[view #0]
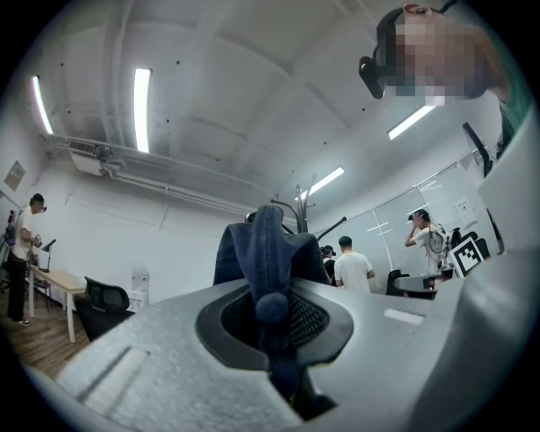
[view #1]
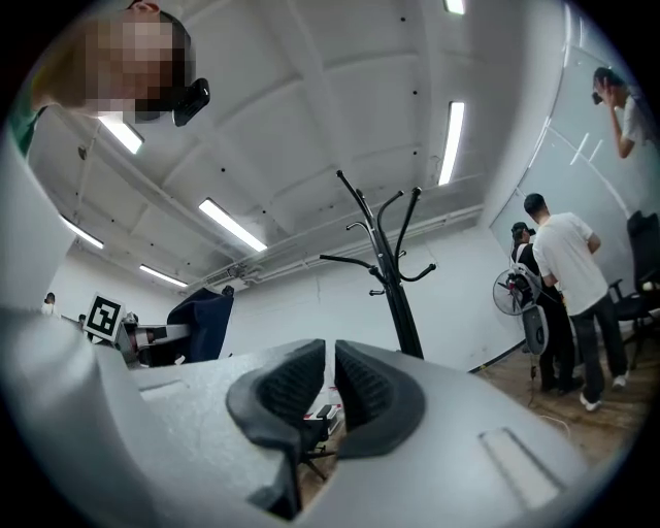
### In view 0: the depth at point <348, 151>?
9.0 ft

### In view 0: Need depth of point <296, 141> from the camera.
8.5 ft

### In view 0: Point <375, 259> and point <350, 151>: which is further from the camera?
Point <350, 151>

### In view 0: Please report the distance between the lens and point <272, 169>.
11.0 ft

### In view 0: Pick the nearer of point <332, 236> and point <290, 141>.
Point <290, 141>

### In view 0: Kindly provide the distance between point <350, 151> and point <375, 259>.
8.7 ft

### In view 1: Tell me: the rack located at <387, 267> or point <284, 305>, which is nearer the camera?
The rack located at <387, 267>

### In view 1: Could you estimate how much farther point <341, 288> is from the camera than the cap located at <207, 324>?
9.8 ft

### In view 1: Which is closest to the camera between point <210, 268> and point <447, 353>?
Point <447, 353>

